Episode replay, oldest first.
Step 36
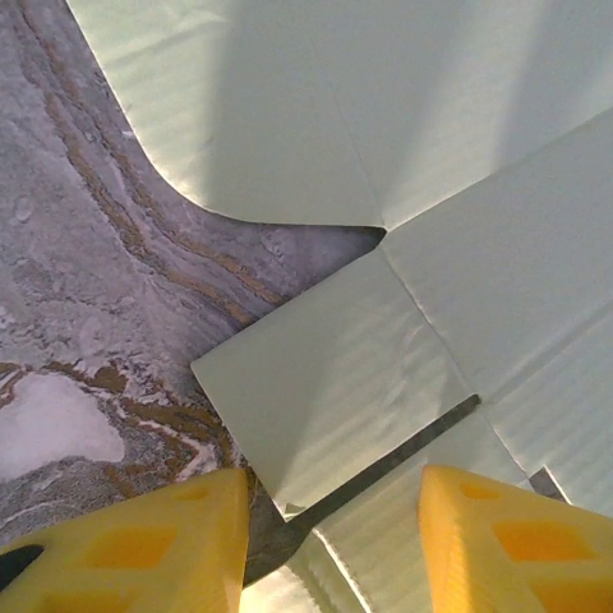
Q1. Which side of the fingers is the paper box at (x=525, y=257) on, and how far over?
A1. right 4.8 centimeters

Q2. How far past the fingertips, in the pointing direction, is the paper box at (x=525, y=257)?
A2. 5.0 centimeters

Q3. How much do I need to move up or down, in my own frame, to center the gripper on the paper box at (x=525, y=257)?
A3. up 2.9 centimeters

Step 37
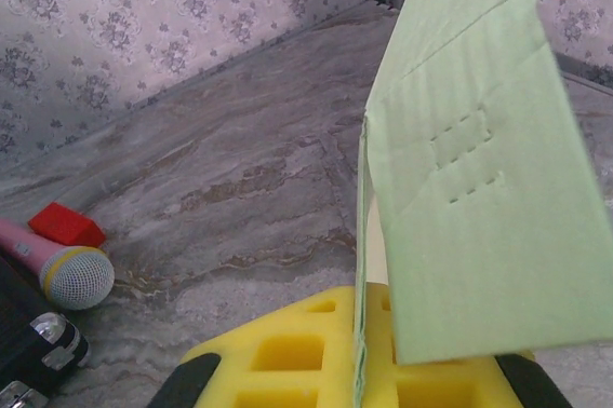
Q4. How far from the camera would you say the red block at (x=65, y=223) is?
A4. 39.7 centimeters

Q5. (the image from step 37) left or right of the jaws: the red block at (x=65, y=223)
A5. left

